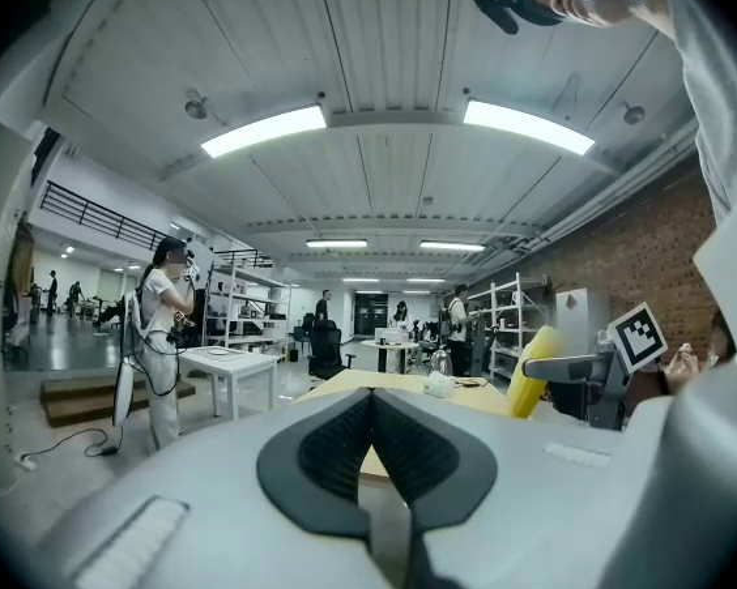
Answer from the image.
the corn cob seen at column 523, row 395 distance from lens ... 219mm
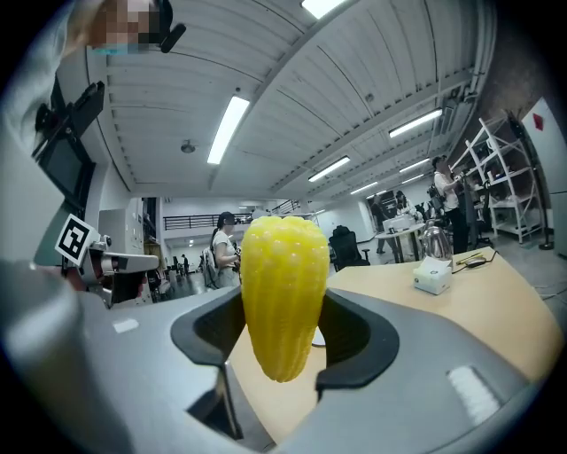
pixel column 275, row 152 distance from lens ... 2555mm
